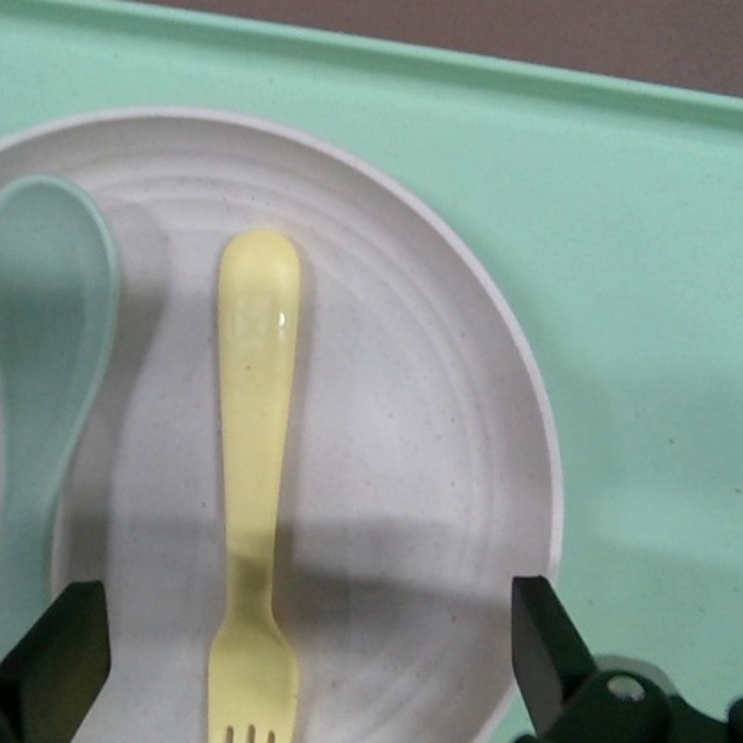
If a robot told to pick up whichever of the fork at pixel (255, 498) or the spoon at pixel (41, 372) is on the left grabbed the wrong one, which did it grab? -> the fork
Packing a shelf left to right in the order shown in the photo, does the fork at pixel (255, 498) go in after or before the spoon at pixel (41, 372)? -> after
